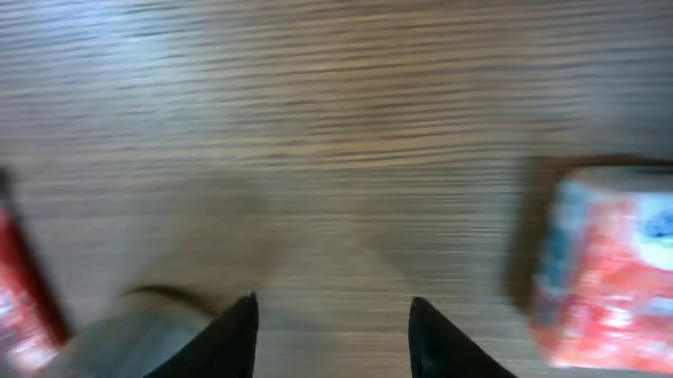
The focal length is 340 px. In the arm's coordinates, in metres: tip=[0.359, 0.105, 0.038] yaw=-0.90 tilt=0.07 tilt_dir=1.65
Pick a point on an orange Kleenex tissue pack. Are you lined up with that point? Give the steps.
Orange Kleenex tissue pack: at (602, 313)
Spot straight below the gripper: (340, 228)
Offset right in the image ≈ 0.089 m
Offset up in the image ≈ -0.015 m
Image right, in the arm's axes = (cos(yaw), sin(yaw)) = (cos(-0.90), sin(-0.90)) = (0.622, -0.783)
Image up, in the arm's axes = (-sin(yaw), cos(yaw)) = (0.783, 0.622)
Move = offset right × image right + offset up × image up = 0.089 × (0.622, -0.783) + (-0.015) × (0.783, 0.622) = (0.044, -0.079) m
New position = tip + move = (0.359, 0.105) + (0.044, -0.079) = (0.403, 0.026) m
Distance to move = √(0.044² + (-0.079)²) = 0.090 m
Lined up (within 0.02 m)? 0.090 ≥ 0.02, so no
